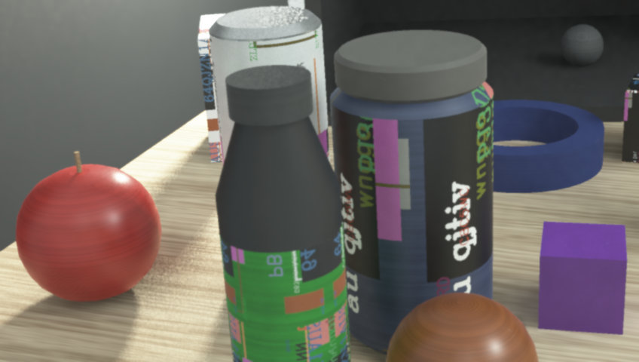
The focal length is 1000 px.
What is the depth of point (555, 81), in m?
0.761
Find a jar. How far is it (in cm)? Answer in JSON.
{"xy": [412, 173], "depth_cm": 39.6}
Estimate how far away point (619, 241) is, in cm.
44.6
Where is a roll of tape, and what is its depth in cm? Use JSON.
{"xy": [545, 159], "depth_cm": 58.8}
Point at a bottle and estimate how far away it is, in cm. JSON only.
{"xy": [280, 225], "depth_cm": 34.5}
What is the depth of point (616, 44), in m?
0.849
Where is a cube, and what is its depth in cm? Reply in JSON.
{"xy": [582, 277], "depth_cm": 43.7}
